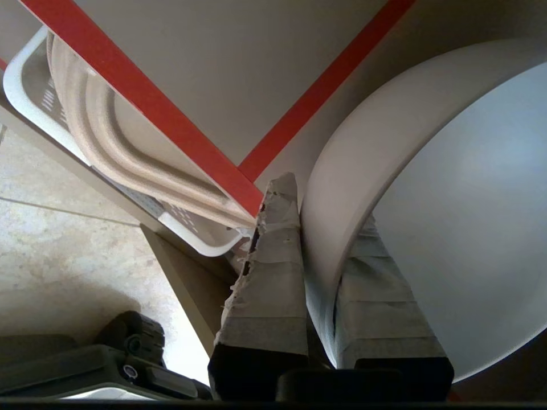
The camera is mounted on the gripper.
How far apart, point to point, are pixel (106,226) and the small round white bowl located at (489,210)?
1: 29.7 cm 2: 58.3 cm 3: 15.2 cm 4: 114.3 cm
2
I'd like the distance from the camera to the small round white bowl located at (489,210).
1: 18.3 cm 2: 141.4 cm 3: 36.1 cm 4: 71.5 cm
1
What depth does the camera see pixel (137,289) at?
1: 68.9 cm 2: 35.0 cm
1
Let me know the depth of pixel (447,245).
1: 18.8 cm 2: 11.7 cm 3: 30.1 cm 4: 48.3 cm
1
